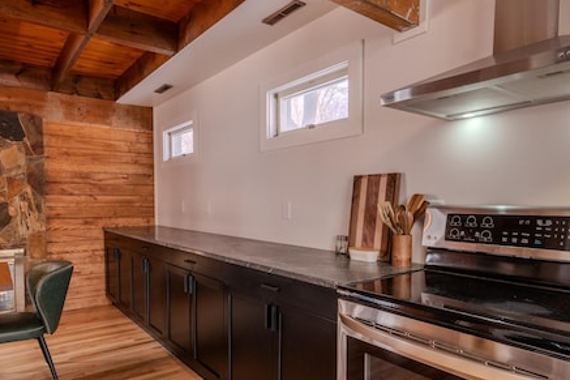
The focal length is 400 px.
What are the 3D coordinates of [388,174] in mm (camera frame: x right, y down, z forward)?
(550, -78, 2149)

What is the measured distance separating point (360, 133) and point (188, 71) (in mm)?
1944

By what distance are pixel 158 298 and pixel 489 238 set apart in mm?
2544

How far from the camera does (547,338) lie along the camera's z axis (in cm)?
97

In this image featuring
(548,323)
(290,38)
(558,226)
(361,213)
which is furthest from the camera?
(290,38)

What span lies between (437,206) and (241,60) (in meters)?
2.14

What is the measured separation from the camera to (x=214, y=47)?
3036 millimetres

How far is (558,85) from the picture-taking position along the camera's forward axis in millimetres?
1410

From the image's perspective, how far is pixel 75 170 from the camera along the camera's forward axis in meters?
4.42

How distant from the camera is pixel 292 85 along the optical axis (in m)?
2.87

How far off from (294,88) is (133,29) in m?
1.26

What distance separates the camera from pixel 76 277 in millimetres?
4369

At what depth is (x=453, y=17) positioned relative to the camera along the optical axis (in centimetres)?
192

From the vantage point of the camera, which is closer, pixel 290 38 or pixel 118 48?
pixel 290 38

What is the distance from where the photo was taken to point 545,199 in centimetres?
157

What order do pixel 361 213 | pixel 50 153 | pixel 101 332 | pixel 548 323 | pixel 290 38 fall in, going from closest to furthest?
pixel 548 323 < pixel 361 213 < pixel 290 38 < pixel 101 332 < pixel 50 153

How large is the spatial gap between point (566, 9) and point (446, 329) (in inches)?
46.0

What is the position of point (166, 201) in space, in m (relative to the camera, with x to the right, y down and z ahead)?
(-1.43, 0.15, 4.75)

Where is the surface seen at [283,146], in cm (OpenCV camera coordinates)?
(-1, -30, 289)

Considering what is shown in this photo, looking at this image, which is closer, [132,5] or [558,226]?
[558,226]

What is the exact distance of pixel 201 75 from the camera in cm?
371

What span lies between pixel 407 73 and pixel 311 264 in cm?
109

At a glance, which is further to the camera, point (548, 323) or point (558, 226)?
point (558, 226)
